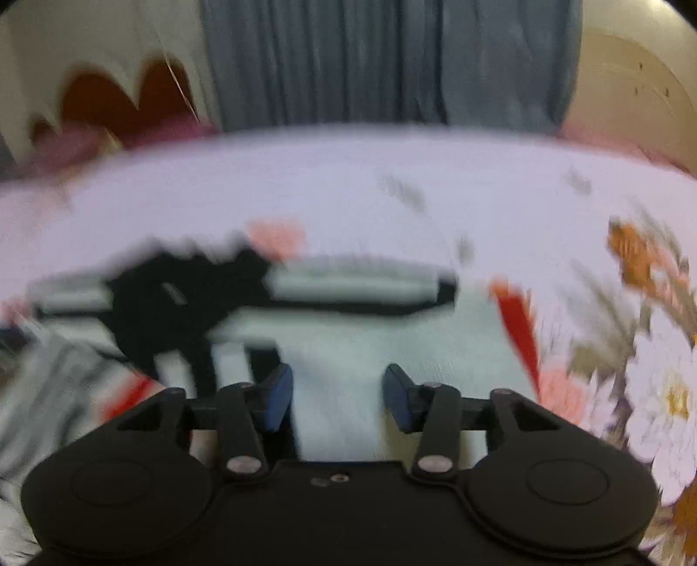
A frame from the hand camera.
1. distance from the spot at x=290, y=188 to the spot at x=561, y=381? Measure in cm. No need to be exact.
approx. 29 cm
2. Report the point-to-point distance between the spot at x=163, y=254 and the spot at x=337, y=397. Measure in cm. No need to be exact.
approx. 20 cm
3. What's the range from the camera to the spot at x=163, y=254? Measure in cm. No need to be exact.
approx. 25 cm
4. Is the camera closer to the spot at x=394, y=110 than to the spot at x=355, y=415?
no
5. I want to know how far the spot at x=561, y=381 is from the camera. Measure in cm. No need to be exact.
approx. 16 cm
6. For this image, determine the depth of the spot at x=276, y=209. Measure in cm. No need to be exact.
approx. 29 cm
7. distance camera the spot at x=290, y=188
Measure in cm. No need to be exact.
approx. 31 cm
